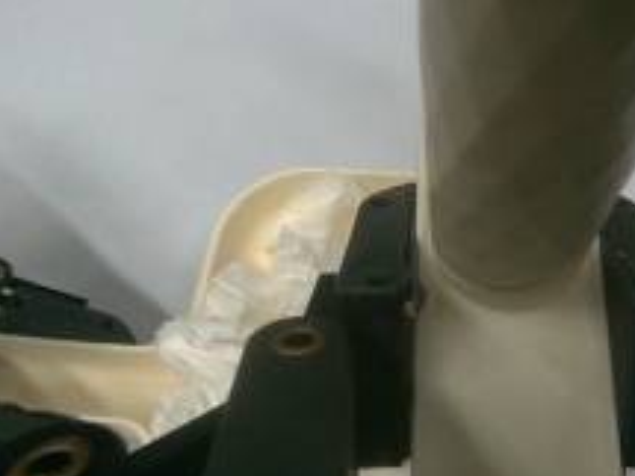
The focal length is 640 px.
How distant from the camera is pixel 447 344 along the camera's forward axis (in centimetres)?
8.2

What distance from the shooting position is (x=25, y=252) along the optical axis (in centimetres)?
29.7

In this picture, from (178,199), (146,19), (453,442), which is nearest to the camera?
(453,442)

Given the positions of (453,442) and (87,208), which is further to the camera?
(87,208)

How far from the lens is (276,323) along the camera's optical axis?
7.9cm

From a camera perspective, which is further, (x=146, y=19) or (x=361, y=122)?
(x=146, y=19)

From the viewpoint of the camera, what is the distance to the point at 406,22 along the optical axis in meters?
0.339

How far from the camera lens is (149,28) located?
0.362 m

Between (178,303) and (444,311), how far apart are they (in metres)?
0.202

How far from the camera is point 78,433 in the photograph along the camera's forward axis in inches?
2.62

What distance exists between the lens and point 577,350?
0.253ft

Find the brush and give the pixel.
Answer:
(544,87)

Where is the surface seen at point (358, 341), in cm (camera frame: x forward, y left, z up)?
(8.0, -0.5, -1.3)

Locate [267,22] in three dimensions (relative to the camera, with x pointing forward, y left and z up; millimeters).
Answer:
(353, 26, 117)

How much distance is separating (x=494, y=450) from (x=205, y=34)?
0.319m

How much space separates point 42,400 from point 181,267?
0.070 metres

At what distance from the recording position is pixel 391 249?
87 millimetres

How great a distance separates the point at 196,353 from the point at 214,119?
0.478 feet
